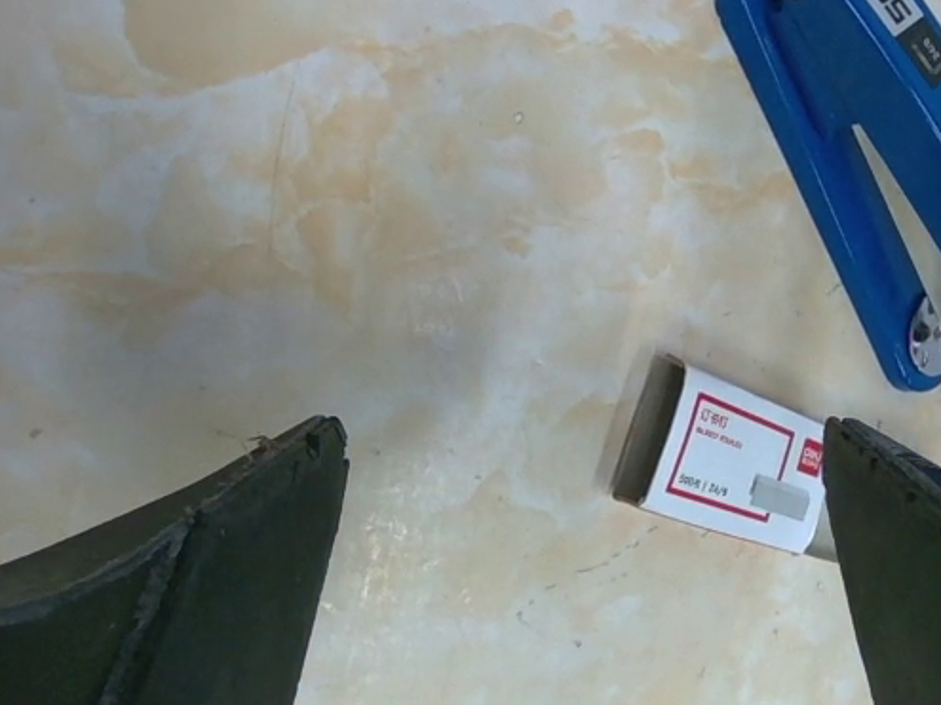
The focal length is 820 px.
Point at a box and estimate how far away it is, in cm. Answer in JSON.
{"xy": [717, 466], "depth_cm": 21.5}
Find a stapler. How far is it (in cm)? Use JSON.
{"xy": [850, 57], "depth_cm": 20.6}
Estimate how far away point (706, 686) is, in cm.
24.1
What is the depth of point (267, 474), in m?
0.11
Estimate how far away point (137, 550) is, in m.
0.09
